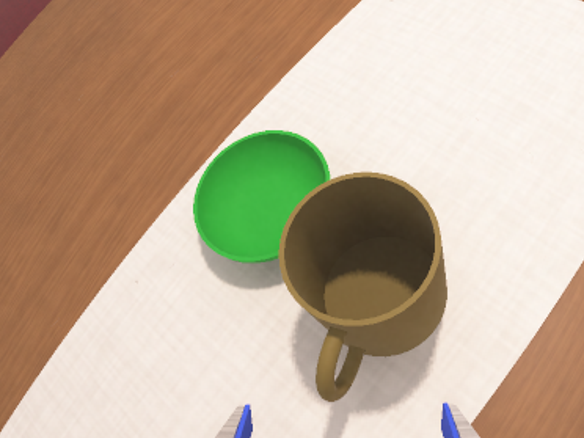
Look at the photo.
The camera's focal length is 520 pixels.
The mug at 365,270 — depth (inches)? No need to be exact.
Approximately 14 in.
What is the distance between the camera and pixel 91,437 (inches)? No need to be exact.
Approximately 14 in.
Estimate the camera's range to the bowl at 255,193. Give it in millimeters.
Approximately 400 mm.
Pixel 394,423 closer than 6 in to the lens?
Nope.
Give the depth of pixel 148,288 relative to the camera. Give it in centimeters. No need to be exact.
Approximately 40 cm.
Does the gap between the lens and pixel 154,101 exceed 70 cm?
Nope.
